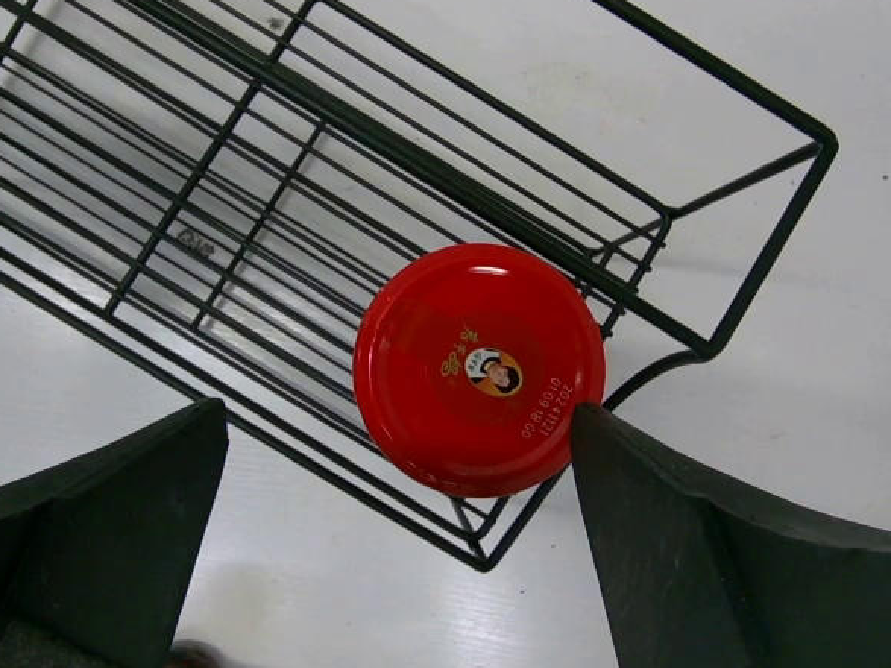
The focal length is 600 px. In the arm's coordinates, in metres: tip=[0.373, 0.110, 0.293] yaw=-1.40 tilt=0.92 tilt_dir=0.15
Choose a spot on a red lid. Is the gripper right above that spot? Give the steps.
Red lid: pixel (481, 352)
Spot straight below the gripper: (395, 413)
Gap right in the picture ≈ 0.022 m
Gap up in the picture ≈ 0.015 m
Picture right, in the arm's axes = (cos(yaw), sin(yaw)) = (cos(-1.40), sin(-1.40)) = (0.170, -0.985)
Picture up, in the arm's axes = (-sin(yaw), cos(yaw)) = (0.985, 0.170)
Move = gap right * picture right + gap up * picture up = 0.022 * (0.170, -0.985) + 0.015 * (0.985, 0.170) = (0.019, -0.019) m
Target = tip + move = (0.373, 0.110) + (0.019, -0.019) = (0.392, 0.091) m
Distance to move = sqrt(0.019^2 + (-0.019)^2) = 0.027 m
Lined up (within 0.02 m)? 0.027 >= 0.02, so no
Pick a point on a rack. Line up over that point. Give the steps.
Rack: pixel (258, 216)
Spot straight below the gripper: (395, 413)
Gap right in the picture ≈ -0.102 m
Gap up in the picture ≈ 0.119 m
Picture right, in the arm's axes = (cos(yaw), sin(yaw)) = (cos(-1.40), sin(-1.40)) = (0.170, -0.985)
Picture up, in the arm's axes = (-sin(yaw), cos(yaw)) = (0.985, 0.170)
Move = gap right * picture right + gap up * picture up = -0.102 * (0.170, -0.985) + 0.119 * (0.985, 0.170) = (0.100, 0.121) m
Target = tip + move = (0.373, 0.110) + (0.100, 0.121) = (0.473, 0.231) m
Distance to move = sqrt(0.100^2 + 0.121^2) = 0.157 m
Lined up already (within 0.02 m)? 0.157 >= 0.02, so no
